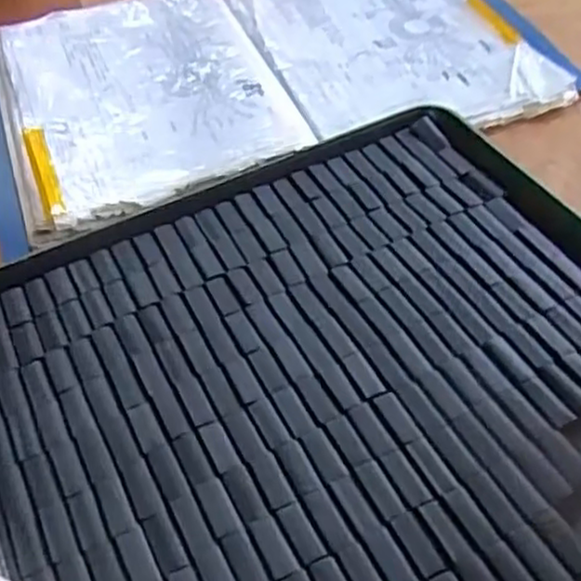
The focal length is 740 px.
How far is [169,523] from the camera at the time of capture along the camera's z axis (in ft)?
1.19

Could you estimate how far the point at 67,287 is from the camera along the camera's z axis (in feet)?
1.55

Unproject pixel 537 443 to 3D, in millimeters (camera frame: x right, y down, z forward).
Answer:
(129, 80, 387)

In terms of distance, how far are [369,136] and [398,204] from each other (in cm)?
7.4

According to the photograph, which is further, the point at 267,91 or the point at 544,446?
the point at 267,91

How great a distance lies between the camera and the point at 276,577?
344mm

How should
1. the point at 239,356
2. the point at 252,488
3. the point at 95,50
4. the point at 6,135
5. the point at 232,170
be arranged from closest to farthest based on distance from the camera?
the point at 252,488 < the point at 239,356 < the point at 232,170 < the point at 6,135 < the point at 95,50

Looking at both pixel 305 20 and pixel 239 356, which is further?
pixel 305 20

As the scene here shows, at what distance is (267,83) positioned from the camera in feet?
1.94

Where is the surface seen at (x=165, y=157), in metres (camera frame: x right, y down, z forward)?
(-0.094, -0.100, 0.554)

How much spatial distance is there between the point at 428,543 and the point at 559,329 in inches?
6.11

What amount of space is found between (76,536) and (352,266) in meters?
0.23

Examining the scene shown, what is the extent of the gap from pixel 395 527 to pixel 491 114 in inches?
13.88

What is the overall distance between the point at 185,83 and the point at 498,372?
1.185ft

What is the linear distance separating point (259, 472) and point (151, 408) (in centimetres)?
7.4

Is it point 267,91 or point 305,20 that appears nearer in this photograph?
point 267,91

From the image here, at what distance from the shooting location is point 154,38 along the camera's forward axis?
2.207 feet

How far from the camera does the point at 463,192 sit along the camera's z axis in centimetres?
51.2

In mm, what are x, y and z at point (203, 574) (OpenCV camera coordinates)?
(-41, 135, 347)

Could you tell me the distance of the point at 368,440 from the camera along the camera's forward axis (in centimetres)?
39.0

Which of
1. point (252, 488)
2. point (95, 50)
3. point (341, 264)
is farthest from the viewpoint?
point (95, 50)

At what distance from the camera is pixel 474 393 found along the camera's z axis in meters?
0.41

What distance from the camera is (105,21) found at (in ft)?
2.27
